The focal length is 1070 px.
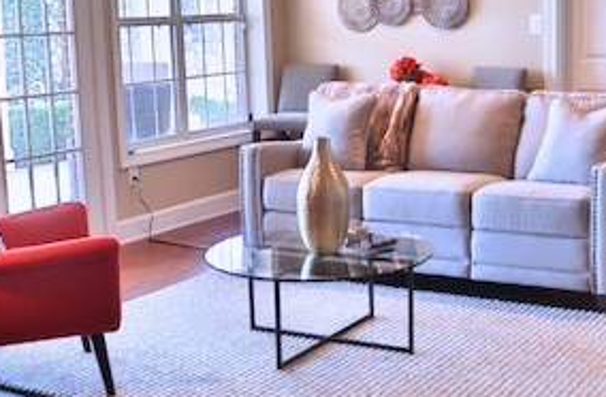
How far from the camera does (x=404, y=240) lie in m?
4.23

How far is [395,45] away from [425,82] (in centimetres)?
51

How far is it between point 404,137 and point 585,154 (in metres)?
1.04

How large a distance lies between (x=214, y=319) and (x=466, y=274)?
3.75 feet

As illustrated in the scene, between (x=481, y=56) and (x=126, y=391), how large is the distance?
3.69m

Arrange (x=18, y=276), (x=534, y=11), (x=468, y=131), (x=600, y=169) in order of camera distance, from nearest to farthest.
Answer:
(x=18, y=276), (x=600, y=169), (x=468, y=131), (x=534, y=11)

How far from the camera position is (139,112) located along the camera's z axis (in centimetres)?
640

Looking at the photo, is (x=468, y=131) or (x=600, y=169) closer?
(x=600, y=169)

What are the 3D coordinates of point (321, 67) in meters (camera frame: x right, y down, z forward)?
(0.13, -0.88, 7.18)

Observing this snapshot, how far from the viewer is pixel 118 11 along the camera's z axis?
6.13 metres

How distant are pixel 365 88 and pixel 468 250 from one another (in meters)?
1.21

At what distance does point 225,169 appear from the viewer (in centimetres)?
701

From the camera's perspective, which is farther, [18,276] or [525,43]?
[525,43]

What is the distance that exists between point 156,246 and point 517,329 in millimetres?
2497

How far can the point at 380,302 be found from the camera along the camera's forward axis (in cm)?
478

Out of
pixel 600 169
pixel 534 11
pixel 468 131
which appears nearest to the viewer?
pixel 600 169

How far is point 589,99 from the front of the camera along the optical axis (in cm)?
491

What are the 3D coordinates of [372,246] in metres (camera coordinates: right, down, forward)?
(0.27, 0.19, 4.11)

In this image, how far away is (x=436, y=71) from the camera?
270 inches

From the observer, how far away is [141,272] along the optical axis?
5529 mm

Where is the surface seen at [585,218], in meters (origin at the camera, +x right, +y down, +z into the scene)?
(1.20, 0.09, 4.43)

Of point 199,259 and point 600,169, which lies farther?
point 199,259

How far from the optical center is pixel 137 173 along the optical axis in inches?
248
